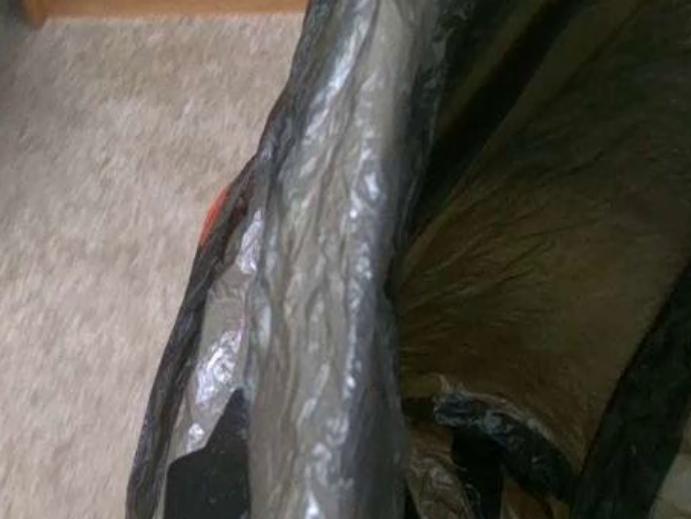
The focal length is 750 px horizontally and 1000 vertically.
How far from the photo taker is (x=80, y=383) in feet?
1.959

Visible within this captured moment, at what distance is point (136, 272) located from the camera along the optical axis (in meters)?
0.660

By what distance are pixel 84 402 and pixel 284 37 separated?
0.385 metres

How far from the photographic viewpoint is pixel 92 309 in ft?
2.091

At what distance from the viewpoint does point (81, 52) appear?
0.820 meters

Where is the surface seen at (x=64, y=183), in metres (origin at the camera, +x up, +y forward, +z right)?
(0.059, 0.718, -0.283)

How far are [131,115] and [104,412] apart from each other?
0.278 m

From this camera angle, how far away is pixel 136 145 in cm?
74.4

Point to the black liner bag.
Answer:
(336, 321)

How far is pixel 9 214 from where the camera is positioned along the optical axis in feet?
2.288

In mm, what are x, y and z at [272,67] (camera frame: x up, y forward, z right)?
(150, 797, -81)

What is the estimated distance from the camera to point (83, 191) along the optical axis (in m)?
0.713

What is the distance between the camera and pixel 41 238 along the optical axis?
0.680 meters
